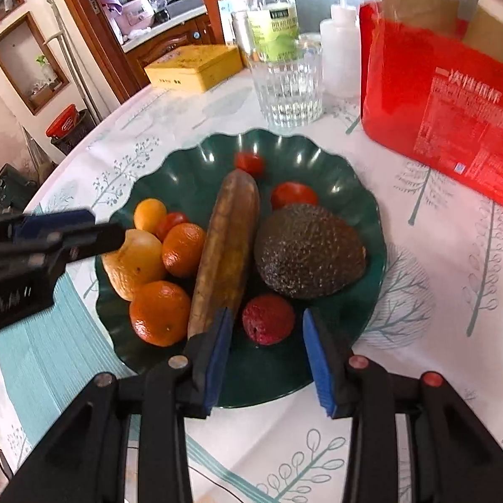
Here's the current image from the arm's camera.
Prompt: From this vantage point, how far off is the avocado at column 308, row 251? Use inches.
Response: Close to 5.5 inches.

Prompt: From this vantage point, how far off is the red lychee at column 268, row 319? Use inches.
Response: Close to 5.8 inches.

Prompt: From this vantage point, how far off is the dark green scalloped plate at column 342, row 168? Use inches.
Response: Close to 7.9 inches.

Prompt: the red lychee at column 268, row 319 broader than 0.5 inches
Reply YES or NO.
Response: YES

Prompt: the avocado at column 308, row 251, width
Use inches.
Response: Best guess: 2.4 inches.

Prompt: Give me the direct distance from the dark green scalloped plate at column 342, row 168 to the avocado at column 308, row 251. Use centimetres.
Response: 10.0 centimetres

